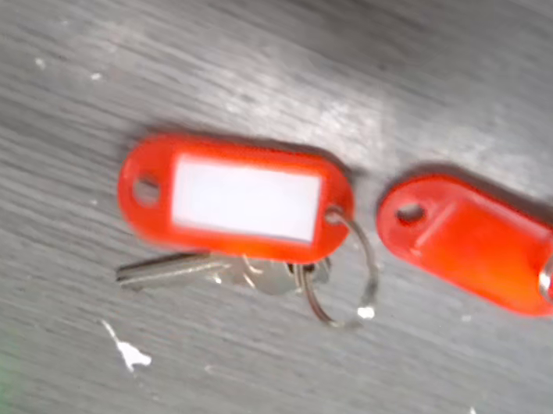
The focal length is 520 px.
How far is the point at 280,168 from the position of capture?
10.4cm

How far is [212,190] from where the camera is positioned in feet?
0.35

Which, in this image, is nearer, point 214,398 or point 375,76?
point 375,76

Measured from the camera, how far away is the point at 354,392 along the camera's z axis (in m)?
0.15

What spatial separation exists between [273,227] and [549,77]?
0.184 ft

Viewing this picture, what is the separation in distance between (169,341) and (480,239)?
0.08 m

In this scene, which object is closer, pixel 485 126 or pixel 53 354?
pixel 485 126

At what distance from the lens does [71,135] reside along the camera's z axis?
105 millimetres

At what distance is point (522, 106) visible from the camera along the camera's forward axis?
0.319ft

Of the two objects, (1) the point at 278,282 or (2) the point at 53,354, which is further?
(2) the point at 53,354

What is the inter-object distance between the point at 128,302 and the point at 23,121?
0.171 feet

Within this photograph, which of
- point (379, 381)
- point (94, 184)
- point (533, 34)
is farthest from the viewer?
point (379, 381)

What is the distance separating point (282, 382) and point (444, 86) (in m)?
0.09

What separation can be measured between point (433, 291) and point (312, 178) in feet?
0.14

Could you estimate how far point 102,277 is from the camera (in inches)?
5.09

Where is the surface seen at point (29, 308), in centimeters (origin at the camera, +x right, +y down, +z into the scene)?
(-6.7, 2.6, 13.8)

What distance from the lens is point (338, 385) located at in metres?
0.15

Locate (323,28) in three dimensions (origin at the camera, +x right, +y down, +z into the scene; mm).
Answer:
(8, -29, 90)

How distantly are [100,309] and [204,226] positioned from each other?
46mm

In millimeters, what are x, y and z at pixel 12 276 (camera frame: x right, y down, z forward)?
(-68, 17, 131)

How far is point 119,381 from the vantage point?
15.4 centimetres

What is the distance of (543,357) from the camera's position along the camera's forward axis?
0.14 meters

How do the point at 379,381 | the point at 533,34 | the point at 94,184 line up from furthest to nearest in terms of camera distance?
the point at 379,381 → the point at 94,184 → the point at 533,34
